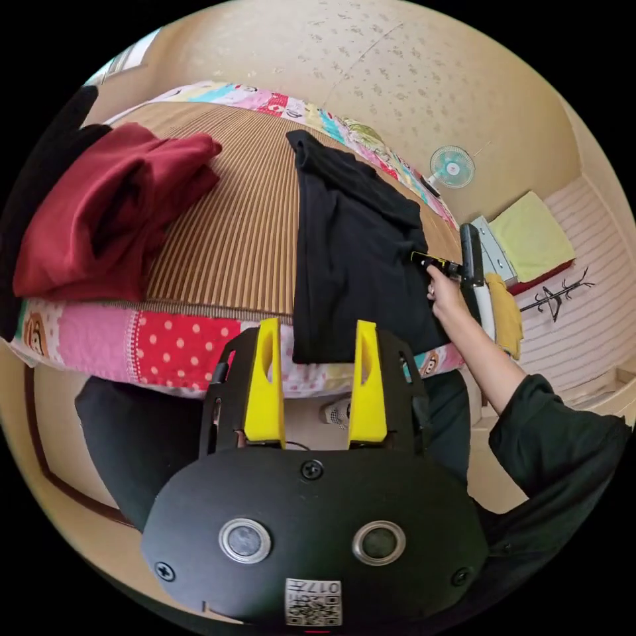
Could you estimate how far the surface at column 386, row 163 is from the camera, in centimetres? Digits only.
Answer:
104.7
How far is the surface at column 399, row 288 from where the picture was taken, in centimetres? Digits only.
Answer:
40.9
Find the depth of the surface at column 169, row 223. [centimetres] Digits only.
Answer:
22.6
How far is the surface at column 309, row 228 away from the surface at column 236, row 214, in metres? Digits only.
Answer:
0.144
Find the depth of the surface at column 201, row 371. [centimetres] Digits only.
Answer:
21.6
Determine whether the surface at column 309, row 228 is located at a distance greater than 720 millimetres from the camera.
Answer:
no
